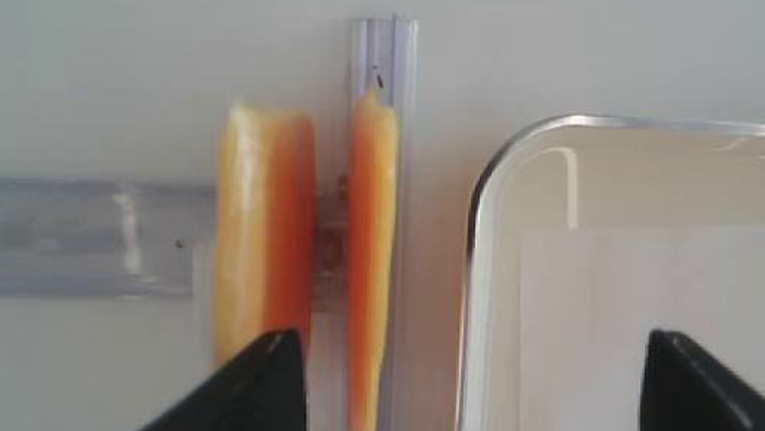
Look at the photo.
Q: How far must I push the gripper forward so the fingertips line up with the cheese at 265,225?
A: 0.014 meters
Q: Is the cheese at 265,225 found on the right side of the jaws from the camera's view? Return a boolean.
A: false
